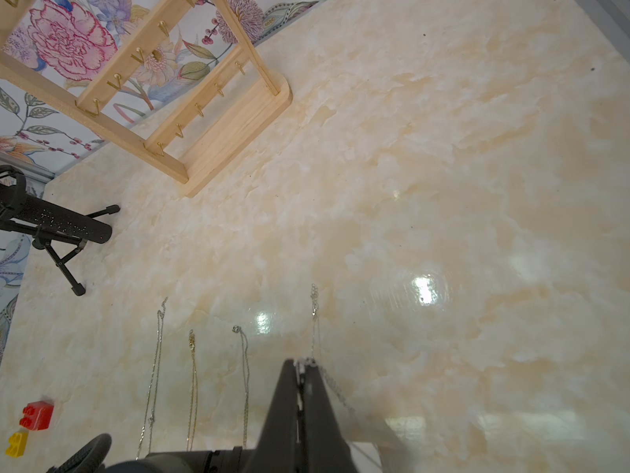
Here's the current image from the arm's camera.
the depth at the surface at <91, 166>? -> The camera is 61.8 centimeters from the surface at <91, 166>.
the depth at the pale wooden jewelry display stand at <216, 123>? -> The camera is 45.0 centimeters from the pale wooden jewelry display stand at <216, 123>.
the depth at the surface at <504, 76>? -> The camera is 29.8 centimeters from the surface at <504, 76>.
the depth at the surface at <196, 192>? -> The camera is 43.8 centimeters from the surface at <196, 192>.
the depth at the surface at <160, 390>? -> The camera is 36.9 centimeters from the surface at <160, 390>.
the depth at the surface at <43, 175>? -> The camera is 70.3 centimeters from the surface at <43, 175>.
